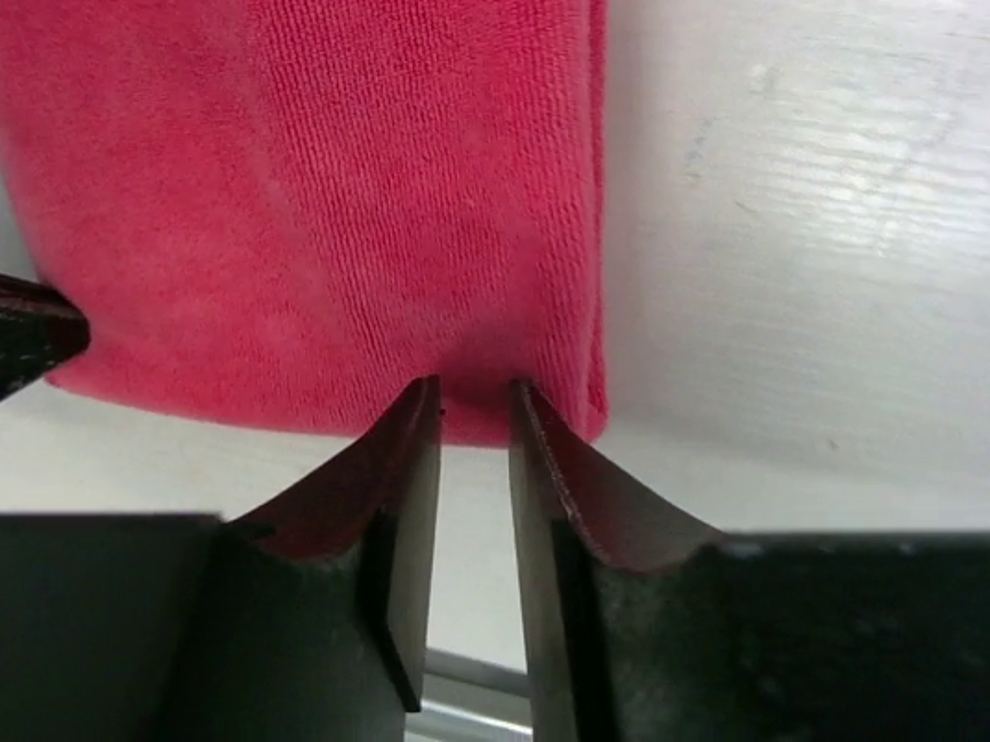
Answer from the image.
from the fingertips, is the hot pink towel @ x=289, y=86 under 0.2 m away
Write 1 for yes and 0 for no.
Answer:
1
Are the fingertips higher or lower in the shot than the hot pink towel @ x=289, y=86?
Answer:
lower
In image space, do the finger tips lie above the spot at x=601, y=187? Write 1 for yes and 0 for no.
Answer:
0
